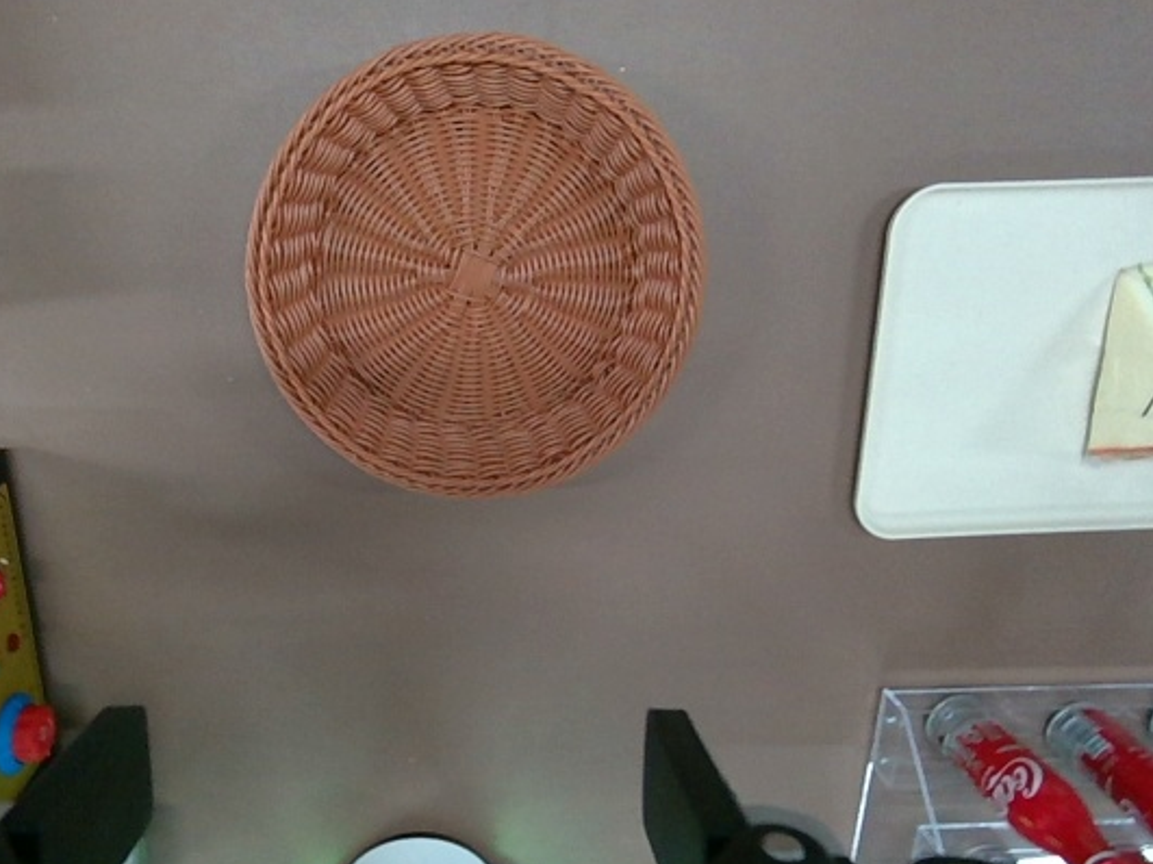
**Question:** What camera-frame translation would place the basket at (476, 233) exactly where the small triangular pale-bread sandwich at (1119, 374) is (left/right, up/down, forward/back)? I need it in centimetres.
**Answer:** right: 48 cm, down: 9 cm, forward: 5 cm

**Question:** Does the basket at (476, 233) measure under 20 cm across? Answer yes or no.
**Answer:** no

